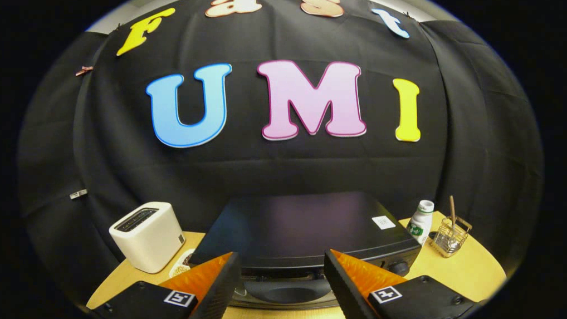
Which one's nearer, the spot at (236, 118) or the spot at (384, 204)?
The spot at (236, 118)

Could you tell me how far apart the spot at (396, 215) and the spot at (391, 60) really are?
78 centimeters

Guess how far the spot at (391, 60) is from the lens.
55 centimeters

What's the depth of the spot at (337, 236) in this frame?
23 centimeters

How far into the scene is the spot at (396, 215), counting from the camera?
68 centimeters

